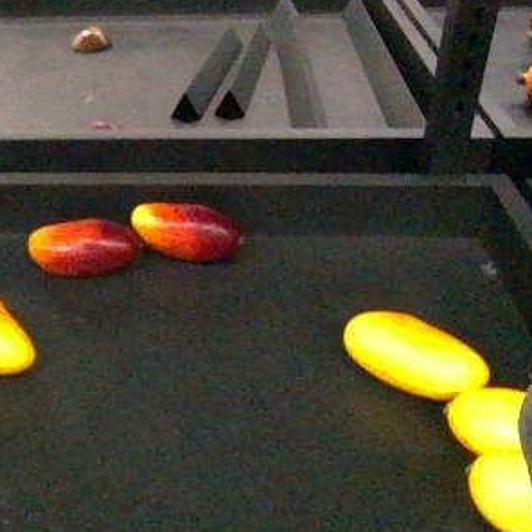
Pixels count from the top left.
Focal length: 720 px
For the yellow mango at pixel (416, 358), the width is 6.3cm.
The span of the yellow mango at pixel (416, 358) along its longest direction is 11.7cm.
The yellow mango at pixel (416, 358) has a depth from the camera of 60.5cm.
